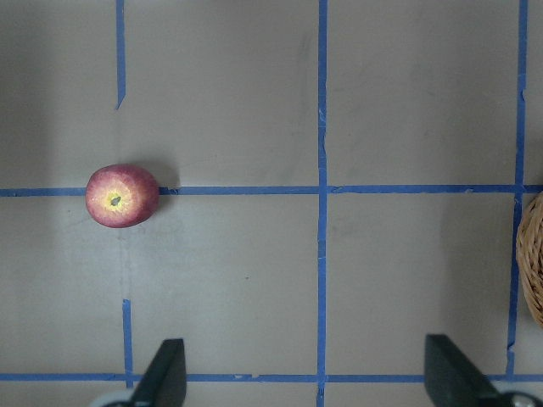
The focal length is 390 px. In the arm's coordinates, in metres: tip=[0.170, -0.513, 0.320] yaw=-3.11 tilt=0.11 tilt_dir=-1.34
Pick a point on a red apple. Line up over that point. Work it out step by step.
Red apple: at (121, 195)
Spot straight below the gripper: (290, 248)
Offset right in the image ≈ -0.179 m
Offset up in the image ≈ 0.070 m
Image right, in the arm's axes = (cos(yaw), sin(yaw)) = (cos(-3.11), sin(-3.11)) = (-1.000, -0.032)
Image up, in the arm's axes = (-sin(yaw), cos(yaw)) = (0.032, -1.000)
Move = offset right × image right + offset up × image up = -0.179 × (-1.000, -0.032) + 0.070 × (0.032, -1.000) = (0.181, -0.064) m
Goal = tip + move = (0.170, -0.513) + (0.181, -0.064) = (0.351, -0.577) m
Length of the move = √(0.181² + (-0.064)²) = 0.192 m
Already lined up (within 0.02 m)? 0.192 ≥ 0.02, so no
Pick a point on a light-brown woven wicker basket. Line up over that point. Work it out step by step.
Light-brown woven wicker basket: at (530, 229)
Spot straight below the gripper: (290, 248)
Offset right in the image ≈ 0.252 m
Offset up in the image ≈ 0.023 m
Image right, in the arm's axes = (cos(yaw), sin(yaw)) = (cos(-3.11), sin(-3.11)) = (-1.000, -0.032)
Image up, in the arm's axes = (-sin(yaw), cos(yaw)) = (0.032, -1.000)
Move = offset right × image right + offset up × image up = 0.252 × (-1.000, -0.032) + 0.023 × (0.032, -1.000) = (-0.251, -0.031) m
Goal = tip + move = (0.170, -0.513) + (-0.251, -0.031) = (-0.081, -0.544) m
Length of the move = √((-0.251)² + (-0.031)²) = 0.253 m
Already lined up (within 0.02 m)? 0.253 ≥ 0.02, so no
